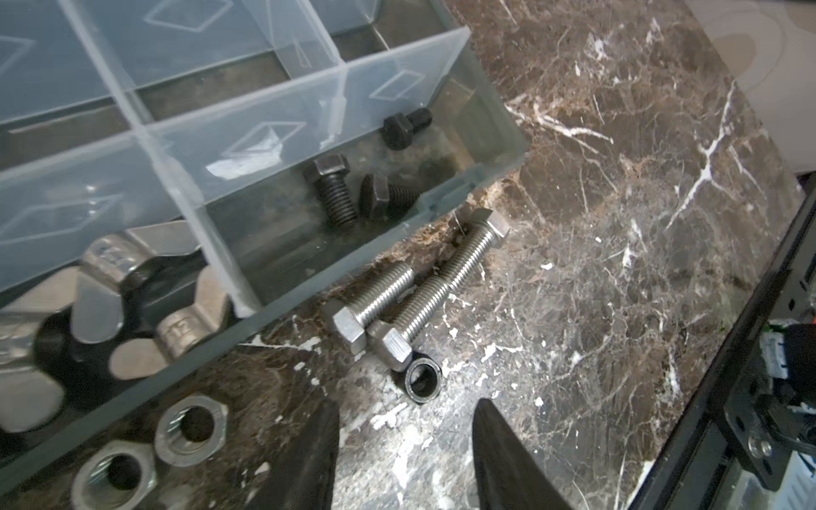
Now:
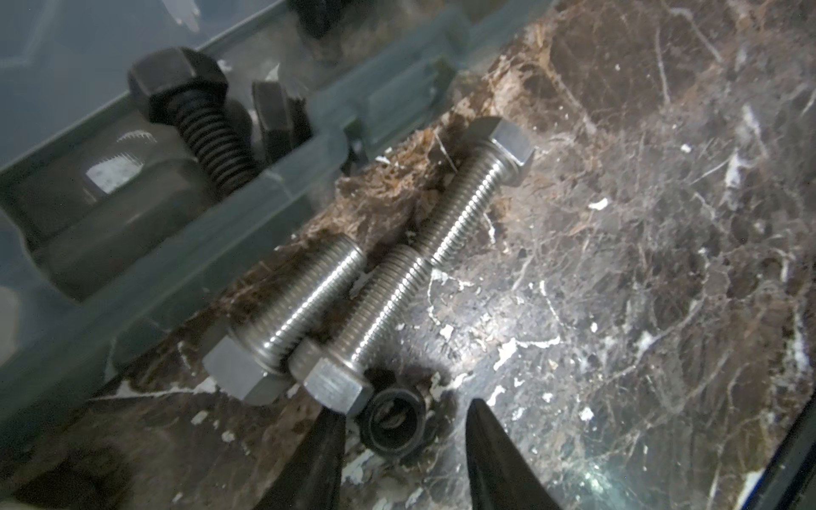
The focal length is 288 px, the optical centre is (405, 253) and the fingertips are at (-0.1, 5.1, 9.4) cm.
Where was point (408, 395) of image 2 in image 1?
[433, 365]
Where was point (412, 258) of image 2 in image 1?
[441, 283]
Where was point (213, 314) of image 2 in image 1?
[316, 300]
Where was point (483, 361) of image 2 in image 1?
[474, 355]
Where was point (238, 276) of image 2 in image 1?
[335, 279]
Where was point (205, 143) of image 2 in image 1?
[336, 202]
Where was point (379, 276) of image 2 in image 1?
[421, 291]
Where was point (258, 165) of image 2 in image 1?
[359, 217]
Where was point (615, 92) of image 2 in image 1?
[556, 201]
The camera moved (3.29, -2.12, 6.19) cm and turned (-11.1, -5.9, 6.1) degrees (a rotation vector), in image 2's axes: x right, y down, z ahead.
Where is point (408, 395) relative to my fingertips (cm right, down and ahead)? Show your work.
In image 1: (433, 365)
Lens distortion: small
Without the rotation = (433, 365) rotated by (11.1, 5.9, -6.1) degrees = (470, 301)
Parallax in y = 301 - 395 = -94 px
Pixels from centre = 301 - 253 = 48 px
Depth = (focal length * move down - pixels from centre * move ahead) / parallax = (288 * (-2.12) - 48 * 6.19) / (-94) = (-610.56 - 297.12) / (-94) = -907.68 / (-94) = 9.7 cm
Right of the camera ~ 0.1 cm
Down from the camera ~ 4.5 cm
Offset = (right, down, depth) - fingertips = (0.1, 4.5, 9.7) - (-0.1, 5.1, 9.4) = (0.2, -0.6, 0.3) cm
Between the fingers? maybe
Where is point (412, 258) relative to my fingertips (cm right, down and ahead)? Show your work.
In image 1: (441, 283)
Lens distortion: small
Without the rotation = (441, 283) rotated by (11.1, 5.9, -6.1) degrees = (472, 221)
Parallax in x = 472 - 412 = 60 px
Pixels from centre = 472 - 405 = 67 px
Depth = (focal length * move right - pixels from centre * move ahead) / parallax = (288 * 3.29 - 67 * 6.19) / 60 = (947.52 - 414.73) / 60 = 532.79 / 60 = 8.9 cm
Right of the camera = (x - centre x) * depth / focal length = (412 - 405) * 8.9 / 288 = 0.2 cm
Down from the camera = (y - centre y) * depth / focal length = (258 - 253) * 8.9 / 288 = 0.2 cm
Offset = (right, down, depth) - fingertips = (0.2, 0.2, 8.9) - (-0.1, 5.1, 9.4) = (0.3, -4.9, -0.5) cm
Between the fingers? no
